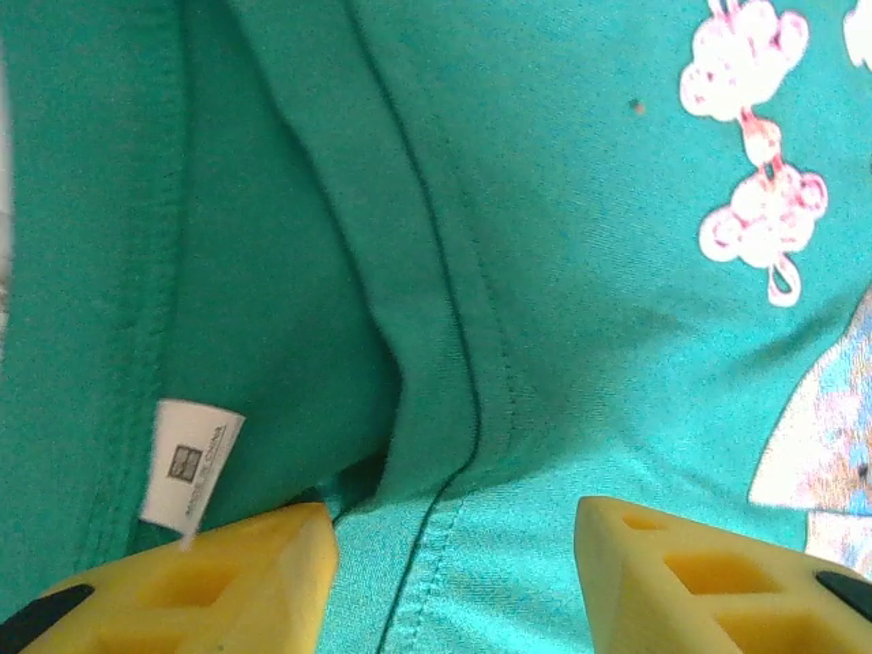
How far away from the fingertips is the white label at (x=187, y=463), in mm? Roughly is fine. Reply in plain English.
About 45 mm from the white label at (x=187, y=463).
